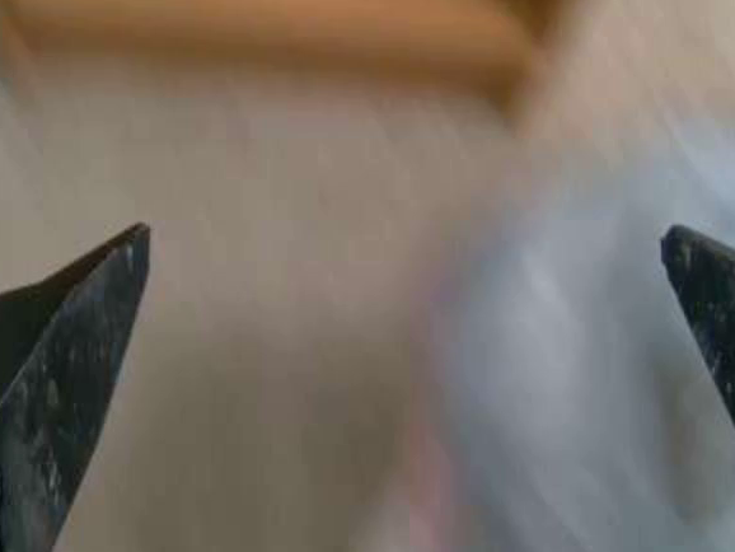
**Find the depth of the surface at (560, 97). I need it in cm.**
55.9 cm.

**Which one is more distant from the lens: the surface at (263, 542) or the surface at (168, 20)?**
The surface at (168, 20).

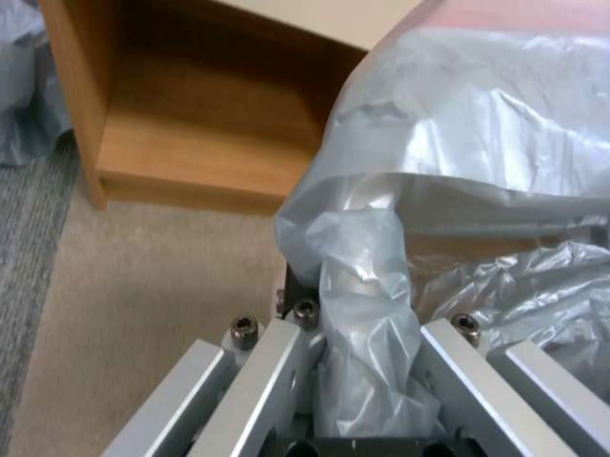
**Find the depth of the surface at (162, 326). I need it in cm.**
41.4 cm.

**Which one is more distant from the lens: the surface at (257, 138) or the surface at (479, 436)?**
The surface at (257, 138).

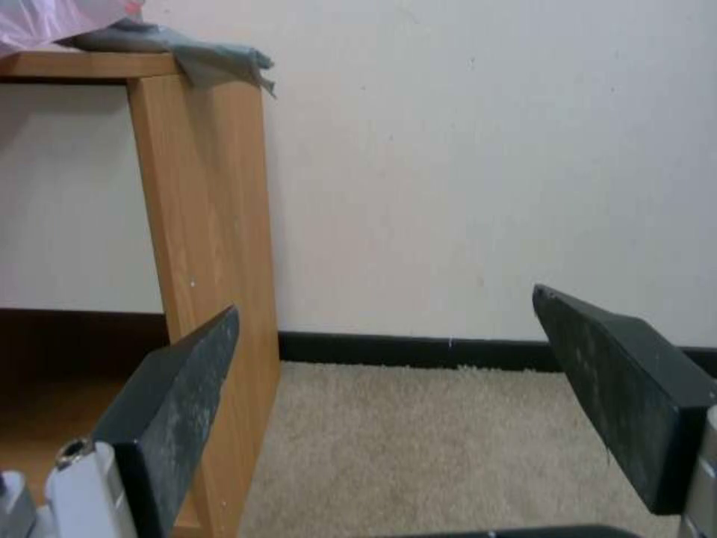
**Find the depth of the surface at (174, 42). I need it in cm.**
33.3 cm.

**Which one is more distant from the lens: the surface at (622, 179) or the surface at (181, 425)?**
The surface at (622, 179).

